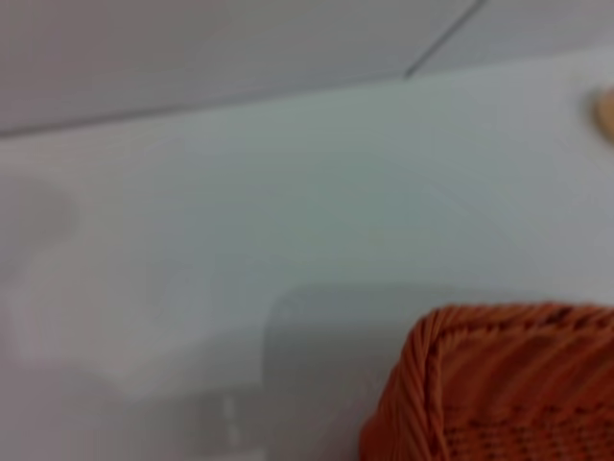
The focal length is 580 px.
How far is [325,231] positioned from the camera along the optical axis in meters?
0.343

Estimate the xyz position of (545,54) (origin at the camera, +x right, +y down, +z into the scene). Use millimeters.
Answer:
(213, -155, 513)

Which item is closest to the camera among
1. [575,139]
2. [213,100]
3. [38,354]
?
[38,354]

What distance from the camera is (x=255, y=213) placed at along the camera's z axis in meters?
0.330

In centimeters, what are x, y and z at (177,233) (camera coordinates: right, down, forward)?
(-6.4, 0.0, 30.6)

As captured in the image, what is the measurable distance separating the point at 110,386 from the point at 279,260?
0.108 metres

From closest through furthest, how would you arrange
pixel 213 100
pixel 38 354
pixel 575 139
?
1. pixel 38 354
2. pixel 213 100
3. pixel 575 139

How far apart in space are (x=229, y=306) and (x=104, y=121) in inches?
4.85

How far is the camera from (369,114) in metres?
0.398

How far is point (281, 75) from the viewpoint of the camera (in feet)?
1.169

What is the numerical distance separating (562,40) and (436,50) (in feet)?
0.527

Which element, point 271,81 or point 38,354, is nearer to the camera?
point 38,354

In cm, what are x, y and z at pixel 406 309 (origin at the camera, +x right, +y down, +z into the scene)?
(6.2, 4.5, 34.3)

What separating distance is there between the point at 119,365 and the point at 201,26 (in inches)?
6.47

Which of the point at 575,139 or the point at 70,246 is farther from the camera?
the point at 575,139

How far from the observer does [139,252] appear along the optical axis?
29.4cm

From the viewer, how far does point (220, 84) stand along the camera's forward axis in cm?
33.7

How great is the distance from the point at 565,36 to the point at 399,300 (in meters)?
0.308

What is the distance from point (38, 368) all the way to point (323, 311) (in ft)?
0.469

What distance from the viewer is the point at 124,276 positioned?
286 mm

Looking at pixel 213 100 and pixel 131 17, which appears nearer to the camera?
pixel 131 17

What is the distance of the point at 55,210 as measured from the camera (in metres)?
0.286

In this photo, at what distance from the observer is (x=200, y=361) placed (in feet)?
0.930
